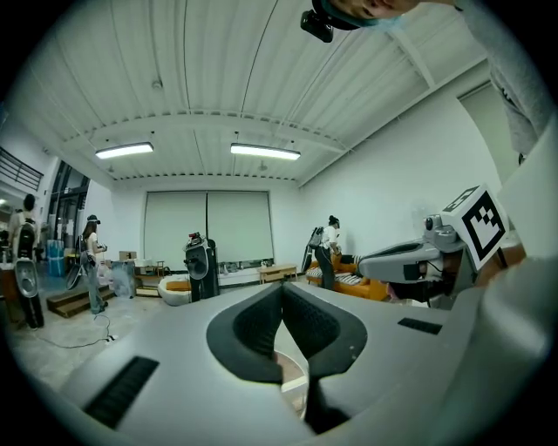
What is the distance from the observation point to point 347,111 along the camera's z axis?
1.705 m

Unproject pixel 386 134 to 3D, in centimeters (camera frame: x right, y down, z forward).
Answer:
(195.7, -157.7, 174.3)

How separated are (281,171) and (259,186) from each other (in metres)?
0.823

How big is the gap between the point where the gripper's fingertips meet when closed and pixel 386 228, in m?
2.694

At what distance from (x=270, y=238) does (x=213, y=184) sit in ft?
7.670

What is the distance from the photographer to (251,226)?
3.874 metres

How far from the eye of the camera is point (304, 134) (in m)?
2.126

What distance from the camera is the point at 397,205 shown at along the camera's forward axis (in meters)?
1.790

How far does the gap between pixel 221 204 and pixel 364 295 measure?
392.6cm

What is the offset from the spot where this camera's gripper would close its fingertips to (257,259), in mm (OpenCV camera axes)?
(-648, 1082, 3644)

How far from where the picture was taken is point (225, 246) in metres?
3.501

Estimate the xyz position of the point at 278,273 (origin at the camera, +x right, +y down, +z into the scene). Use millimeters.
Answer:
(-20, 1277, 3065)

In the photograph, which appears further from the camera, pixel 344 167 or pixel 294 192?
pixel 294 192

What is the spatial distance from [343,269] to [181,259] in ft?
13.214

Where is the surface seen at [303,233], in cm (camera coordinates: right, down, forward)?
(80.5, 43.6, 426.9)

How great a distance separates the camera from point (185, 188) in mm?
3182

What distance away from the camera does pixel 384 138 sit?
178.8 cm

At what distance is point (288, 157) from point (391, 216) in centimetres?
215.5

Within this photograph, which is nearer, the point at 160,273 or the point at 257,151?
the point at 257,151

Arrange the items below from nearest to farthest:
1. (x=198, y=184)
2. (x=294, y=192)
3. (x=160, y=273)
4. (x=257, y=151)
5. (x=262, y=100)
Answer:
(x=262, y=100)
(x=257, y=151)
(x=160, y=273)
(x=198, y=184)
(x=294, y=192)

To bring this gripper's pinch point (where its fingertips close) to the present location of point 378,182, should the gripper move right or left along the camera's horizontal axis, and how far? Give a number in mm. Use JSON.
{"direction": "right", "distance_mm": 1841}

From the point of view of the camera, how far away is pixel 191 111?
1397mm

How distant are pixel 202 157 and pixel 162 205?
1973 millimetres

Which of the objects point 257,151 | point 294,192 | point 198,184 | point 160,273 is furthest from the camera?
point 294,192

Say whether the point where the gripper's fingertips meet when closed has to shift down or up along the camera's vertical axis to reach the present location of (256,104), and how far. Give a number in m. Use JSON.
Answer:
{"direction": "up", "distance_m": 1.752}

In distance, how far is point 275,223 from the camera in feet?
13.103
